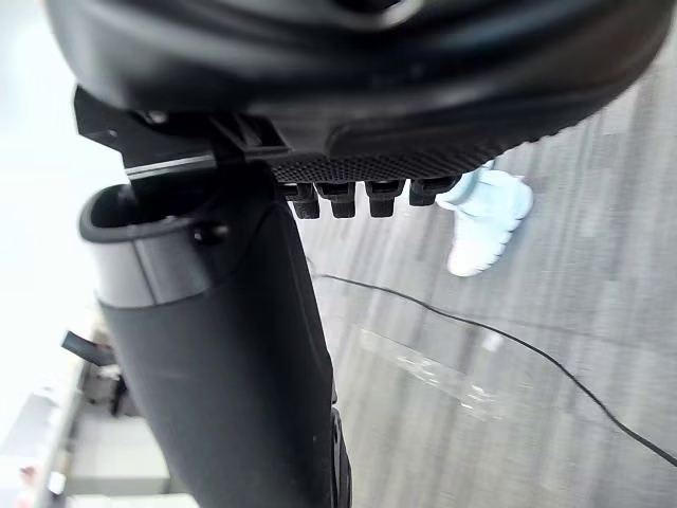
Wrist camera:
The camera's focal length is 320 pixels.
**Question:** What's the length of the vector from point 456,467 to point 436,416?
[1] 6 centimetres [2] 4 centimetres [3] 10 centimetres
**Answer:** 3

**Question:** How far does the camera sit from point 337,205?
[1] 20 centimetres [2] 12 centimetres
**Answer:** 2

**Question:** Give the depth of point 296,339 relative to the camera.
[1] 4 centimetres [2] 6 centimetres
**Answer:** 2

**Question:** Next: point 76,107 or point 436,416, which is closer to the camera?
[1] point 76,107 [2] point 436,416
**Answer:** 1

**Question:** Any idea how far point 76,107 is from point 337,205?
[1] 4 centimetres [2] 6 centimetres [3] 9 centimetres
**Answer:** 3

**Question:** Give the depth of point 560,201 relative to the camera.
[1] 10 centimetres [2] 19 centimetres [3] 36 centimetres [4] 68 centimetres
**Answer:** 4

